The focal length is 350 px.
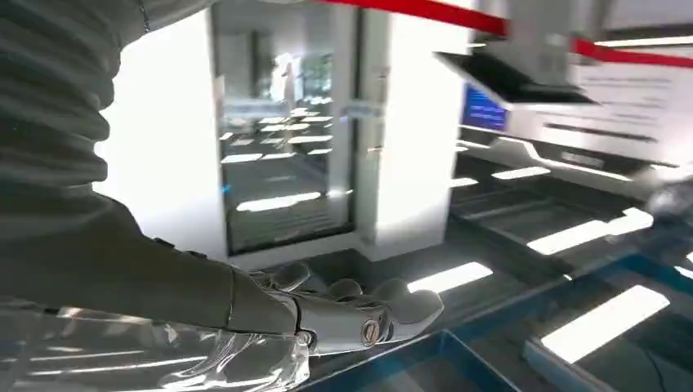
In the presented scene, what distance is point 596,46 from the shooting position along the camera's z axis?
1.322 metres
